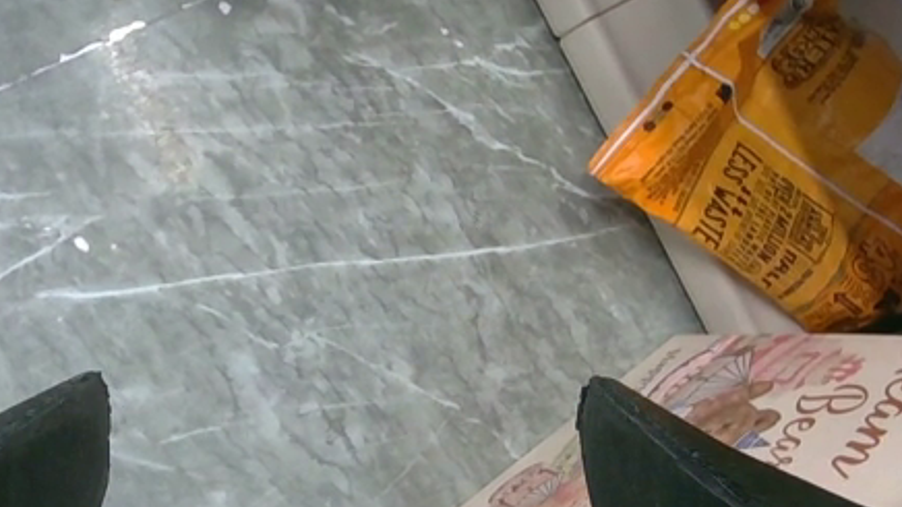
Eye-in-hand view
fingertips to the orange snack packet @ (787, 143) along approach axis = 26.6 cm
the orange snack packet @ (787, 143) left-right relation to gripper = right
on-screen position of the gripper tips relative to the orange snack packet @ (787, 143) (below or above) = below
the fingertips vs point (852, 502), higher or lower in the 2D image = higher
